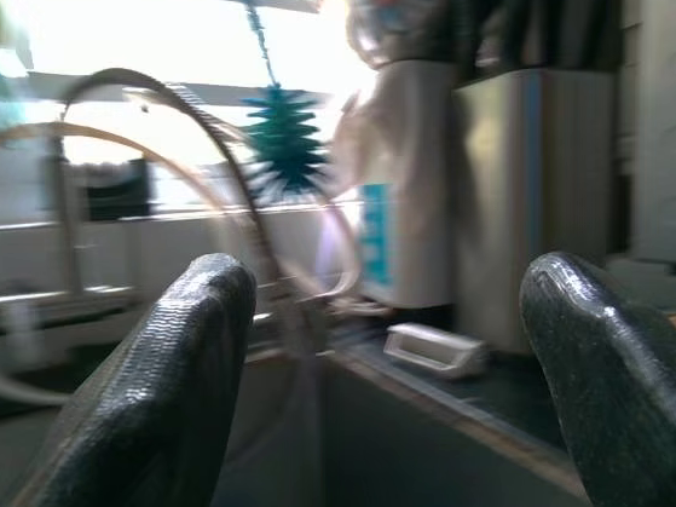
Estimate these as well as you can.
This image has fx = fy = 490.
Judge whether the spot at pixel column 675, row 260 lies more than 1.1m away from the camera. Yes or no? Answer: No.
Is the spot at pixel column 87, row 300 nearer the camera than the spot at pixel column 382, row 191 is? Yes or no? Answer: Yes.
What's the camera depth reading for the spot at pixel column 645, row 416? Answer: 0.06m.
How much distance separates the camera from the spot at pixel column 84, row 140? Answer: 0.39m.
What distance separates the spot at pixel column 48, row 306 from the camera? Answer: 0.38m.
Tell me the distance from the camera to the spot at pixel column 160, row 192. Answer: 0.46m.
How far apart, point to point, are the spot at pixel column 48, row 306 and the spot at pixel column 87, row 300? Answer: 0.03m.
